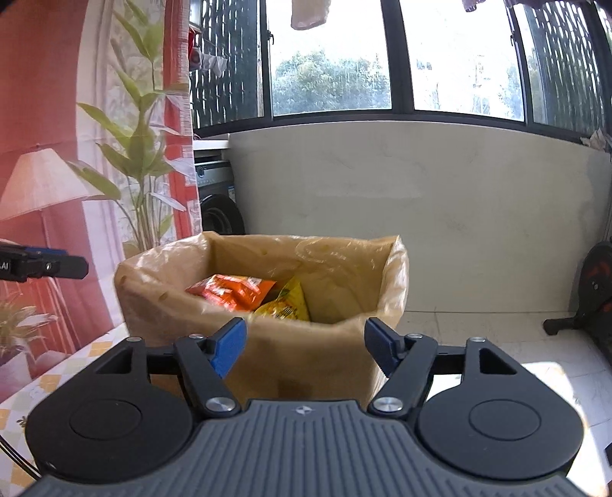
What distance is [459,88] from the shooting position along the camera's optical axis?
1.14 meters

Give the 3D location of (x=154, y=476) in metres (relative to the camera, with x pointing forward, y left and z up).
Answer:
(0.033, 0.026, -0.039)

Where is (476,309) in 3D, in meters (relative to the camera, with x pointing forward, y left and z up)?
(1.324, -0.942, -0.306)

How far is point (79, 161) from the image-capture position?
449 millimetres

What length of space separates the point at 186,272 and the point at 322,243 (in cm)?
19.3

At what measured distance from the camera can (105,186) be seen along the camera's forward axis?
52.7cm

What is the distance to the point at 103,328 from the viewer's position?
1.786 feet

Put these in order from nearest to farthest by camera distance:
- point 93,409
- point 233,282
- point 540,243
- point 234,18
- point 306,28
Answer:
point 93,409 → point 233,282 → point 306,28 → point 540,243 → point 234,18

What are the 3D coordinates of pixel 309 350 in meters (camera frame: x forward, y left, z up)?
(0.175, -0.004, -0.062)

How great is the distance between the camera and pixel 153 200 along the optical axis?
2.194 feet

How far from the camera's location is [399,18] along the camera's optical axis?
3.561 ft

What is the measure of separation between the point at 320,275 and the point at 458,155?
3.764 feet

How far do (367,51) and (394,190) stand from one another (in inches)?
31.31

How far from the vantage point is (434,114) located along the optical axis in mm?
1210

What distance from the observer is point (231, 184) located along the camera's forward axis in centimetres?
144.6

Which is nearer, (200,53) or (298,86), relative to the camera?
(200,53)

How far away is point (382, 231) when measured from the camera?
1354mm

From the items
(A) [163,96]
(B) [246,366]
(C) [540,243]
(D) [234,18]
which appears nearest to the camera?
(B) [246,366]

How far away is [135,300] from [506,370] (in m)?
0.29

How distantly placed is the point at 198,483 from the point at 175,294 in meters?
0.20

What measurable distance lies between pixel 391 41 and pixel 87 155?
148.9cm

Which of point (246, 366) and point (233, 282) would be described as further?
point (233, 282)

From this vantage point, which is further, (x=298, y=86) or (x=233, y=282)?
(x=298, y=86)
